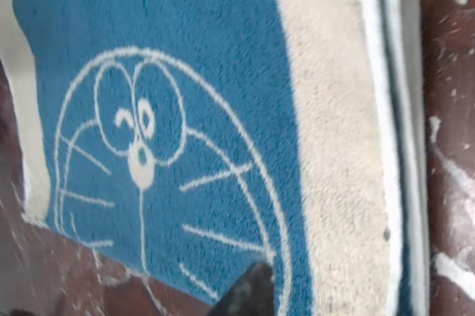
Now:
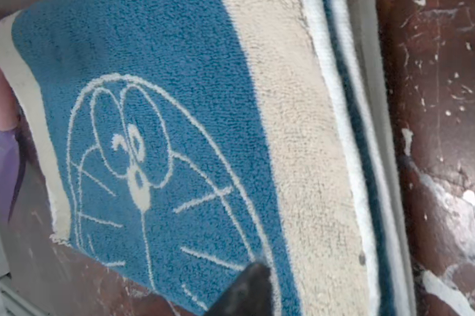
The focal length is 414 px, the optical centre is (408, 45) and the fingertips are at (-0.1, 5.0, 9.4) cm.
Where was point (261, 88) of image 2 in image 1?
[299, 68]
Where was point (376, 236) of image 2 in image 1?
[402, 213]
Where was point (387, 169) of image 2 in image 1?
[417, 151]
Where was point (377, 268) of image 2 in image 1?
[401, 244]
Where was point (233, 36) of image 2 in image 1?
[276, 17]
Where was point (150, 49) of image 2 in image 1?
[180, 25]
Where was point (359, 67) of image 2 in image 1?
[403, 53]
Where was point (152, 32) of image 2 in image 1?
[186, 8]
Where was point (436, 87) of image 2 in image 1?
[468, 79]
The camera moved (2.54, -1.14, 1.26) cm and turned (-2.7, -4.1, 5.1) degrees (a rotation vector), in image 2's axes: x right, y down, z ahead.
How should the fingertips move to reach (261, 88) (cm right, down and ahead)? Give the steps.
Same point in image 1: (299, 68)
Lens distortion: small
Without the rotation = (299, 68) rotated by (2.7, 4.1, -5.1) degrees = (332, 56)
Disparity in x = 332 − 261 = 71 px
Pixels from centre = 332 − 408 = -76 px
Depth = (focal length × move right − pixels from centre × move ahead) / disparity = (414 × 2.54 − (-76) × 1.26) / 71 = (1051.56 − (-95.76)) / 71 = 1147.32 / 71 = 16.2 cm
Right of the camera = (x − centre x) × depth / focal length = (261 − 408) × 16.2 / 414 = -5.8 cm
Down from the camera = (y − centre y) × depth / focal length = (88 − 45) × 16.2 / 414 = 1.7 cm
Offset = (right, down, depth) − fingertips = (-5.8, 1.7, 16.2) − (-0.1, 5.0, 9.4) = (-5.7, -3.3, 6.8) cm
Would the fingertips close on that exact spot? no
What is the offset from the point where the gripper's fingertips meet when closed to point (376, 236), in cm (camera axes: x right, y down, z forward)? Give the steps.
Same point in image 1: (402, 213)
Lens distortion: small
Without the rotation = (402, 213) rotated by (2.7, 4.1, -5.1) degrees = (445, 190)
Disparity in x = 445 − 376 = 69 px
Pixels from centre = 445 − 408 = 37 px
Depth = (focal length × move right − pixels from centre × move ahead) / disparity = (414 × 2.54 − 37 × 1.26) / 69 = (1051.56 − 46.62) / 69 = 1004.94 / 69 = 14.6 cm
Right of the camera ≈ -1.1 cm
Down from the camera ≈ 6.3 cm
Offset = (right, down, depth) − fingertips = (-1.1, 6.3, 14.6) − (-0.1, 5.0, 9.4) = (-1.0, 1.3, 5.2) cm
Would the fingertips close on that exact spot? no
